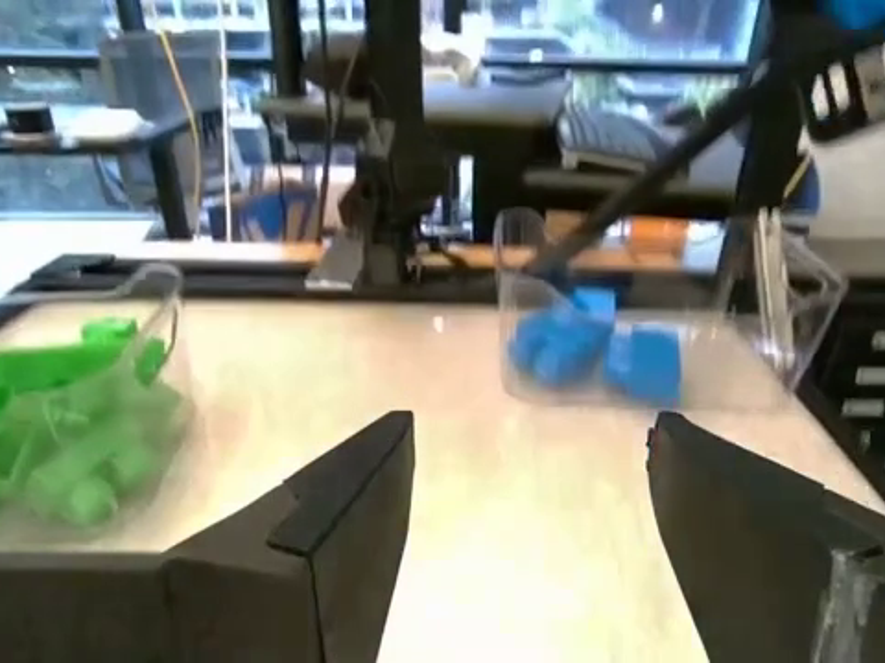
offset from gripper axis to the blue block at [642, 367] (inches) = right 5, down 5
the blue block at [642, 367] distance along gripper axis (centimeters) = 33
